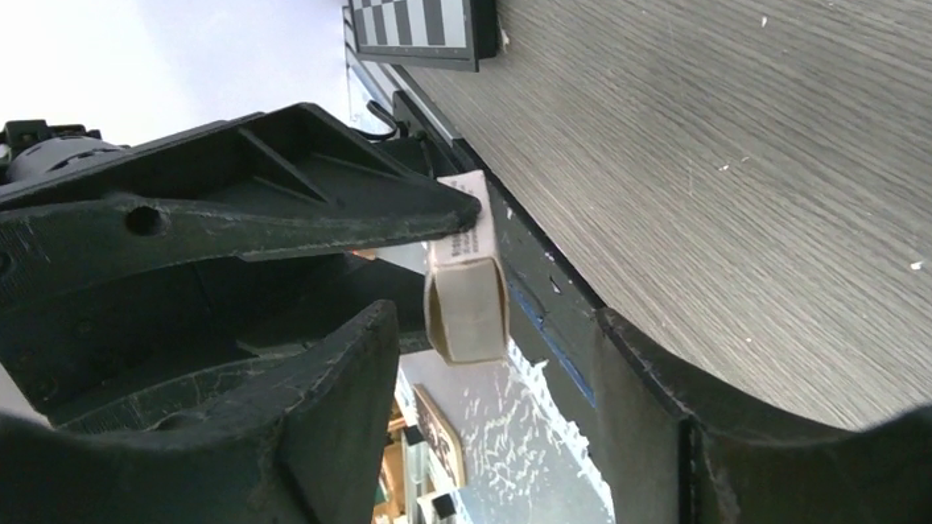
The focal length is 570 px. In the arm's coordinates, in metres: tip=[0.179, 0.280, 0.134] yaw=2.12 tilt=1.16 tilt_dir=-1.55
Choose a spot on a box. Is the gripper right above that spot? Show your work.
Box: at (466, 284)
Spot straight below the gripper: (492, 315)
Gap right in the image ≈ 0.008 m (as if seen from straight overhead; perspective puts the point's pixel left of the landing spot)
Gap up in the image ≈ 0.015 m
Image right, in the arm's axes = (cos(yaw), sin(yaw)) = (cos(2.12), sin(2.12)) = (-0.522, 0.853)
Image up, in the arm's axes = (-sin(yaw), cos(yaw)) = (-0.853, -0.522)
Move = gap right * image right + gap up * image up = 0.008 * (-0.522, 0.853) + 0.015 * (-0.853, -0.522) = (-0.017, -0.001) m
New position = tip + move = (0.179, 0.280) + (-0.017, -0.001) = (0.162, 0.279) m
Distance to move = sqrt((-0.017)^2 + (-0.001)^2) = 0.017 m
Lined up (within 0.02 m)? 0.017 < 0.02, so yes
